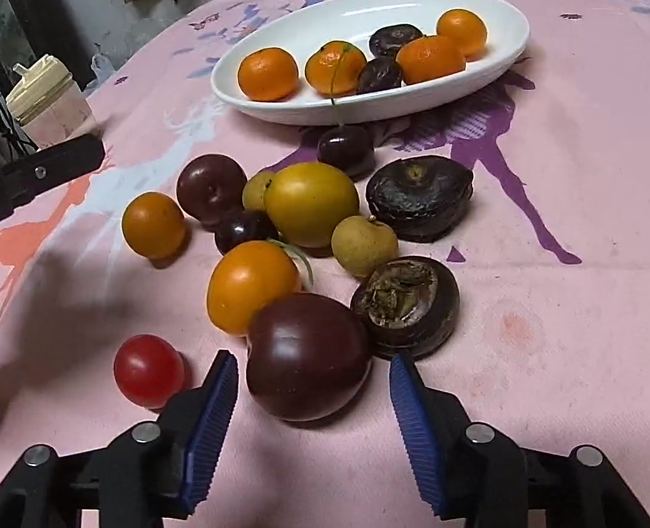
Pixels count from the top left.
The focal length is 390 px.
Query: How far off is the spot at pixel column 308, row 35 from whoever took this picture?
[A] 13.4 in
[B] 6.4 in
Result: [A]
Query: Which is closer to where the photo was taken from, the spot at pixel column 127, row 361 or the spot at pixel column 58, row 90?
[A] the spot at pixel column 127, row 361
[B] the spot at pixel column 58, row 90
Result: [A]
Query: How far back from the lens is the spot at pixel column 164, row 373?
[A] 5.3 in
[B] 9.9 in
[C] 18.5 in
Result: [A]
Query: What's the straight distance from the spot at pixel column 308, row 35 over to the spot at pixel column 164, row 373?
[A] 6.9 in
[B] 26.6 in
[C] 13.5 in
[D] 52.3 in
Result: [C]
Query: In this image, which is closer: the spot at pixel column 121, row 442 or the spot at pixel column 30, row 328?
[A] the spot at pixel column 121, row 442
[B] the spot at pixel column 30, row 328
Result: [A]
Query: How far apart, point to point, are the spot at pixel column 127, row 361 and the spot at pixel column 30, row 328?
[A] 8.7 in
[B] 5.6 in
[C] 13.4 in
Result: [B]
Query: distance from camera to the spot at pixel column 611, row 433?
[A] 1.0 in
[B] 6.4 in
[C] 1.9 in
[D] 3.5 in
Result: [D]
